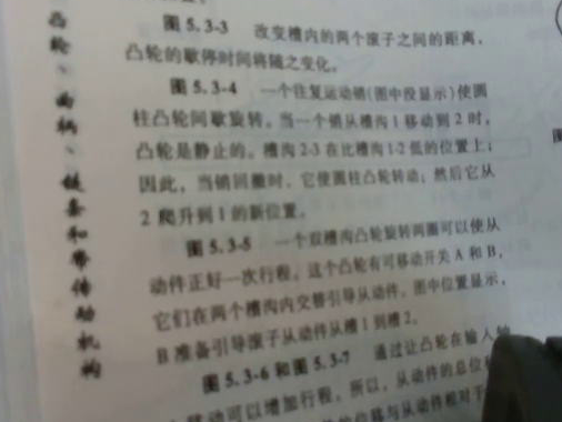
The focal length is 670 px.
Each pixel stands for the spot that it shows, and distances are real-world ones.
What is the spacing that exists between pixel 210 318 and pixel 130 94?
0.130ft

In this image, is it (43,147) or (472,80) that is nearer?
(43,147)

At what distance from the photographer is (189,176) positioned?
11.5 cm

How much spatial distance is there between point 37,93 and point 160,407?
0.177 feet

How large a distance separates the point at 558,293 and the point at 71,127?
0.091 meters

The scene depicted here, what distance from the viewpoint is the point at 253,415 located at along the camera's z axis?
11.0 centimetres

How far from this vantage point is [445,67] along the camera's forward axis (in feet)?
0.431

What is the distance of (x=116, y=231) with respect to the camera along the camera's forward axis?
108 mm

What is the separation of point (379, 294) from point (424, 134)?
3.2 centimetres

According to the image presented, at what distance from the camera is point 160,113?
11.3cm

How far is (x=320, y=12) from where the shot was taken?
0.126 m

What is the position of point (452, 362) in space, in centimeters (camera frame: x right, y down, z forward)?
(3.0, 2.6, 11.7)

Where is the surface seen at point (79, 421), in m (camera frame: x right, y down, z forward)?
(-0.031, 0.032, 0.102)

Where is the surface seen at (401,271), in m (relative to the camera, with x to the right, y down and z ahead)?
(0.022, 0.011, 0.122)

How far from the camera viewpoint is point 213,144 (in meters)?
0.117

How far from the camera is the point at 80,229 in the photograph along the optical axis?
0.350 feet

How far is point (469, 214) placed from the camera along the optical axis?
0.127 metres

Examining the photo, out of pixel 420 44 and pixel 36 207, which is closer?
pixel 36 207
